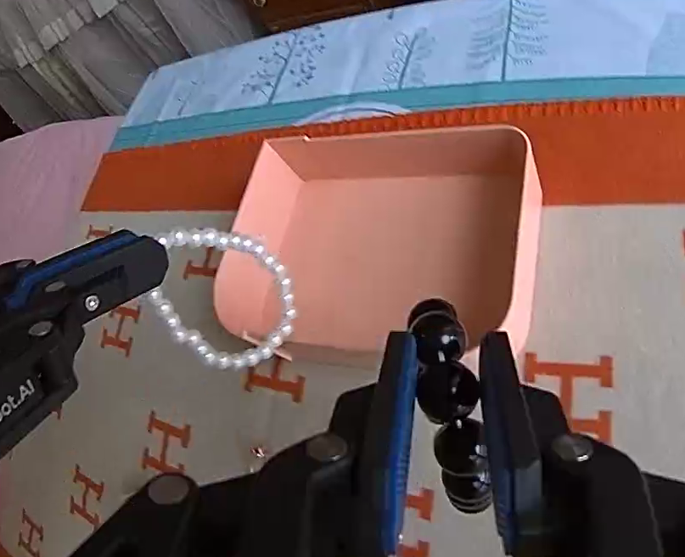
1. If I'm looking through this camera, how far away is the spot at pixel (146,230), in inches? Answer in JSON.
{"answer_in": 17.6}
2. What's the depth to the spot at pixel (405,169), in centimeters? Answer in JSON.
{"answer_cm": 31.9}
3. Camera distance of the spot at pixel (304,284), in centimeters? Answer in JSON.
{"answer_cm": 33.4}
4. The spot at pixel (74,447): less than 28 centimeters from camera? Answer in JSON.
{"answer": false}
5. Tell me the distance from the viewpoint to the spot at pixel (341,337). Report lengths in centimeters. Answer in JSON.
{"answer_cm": 30.7}
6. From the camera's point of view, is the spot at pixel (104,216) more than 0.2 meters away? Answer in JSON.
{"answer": true}
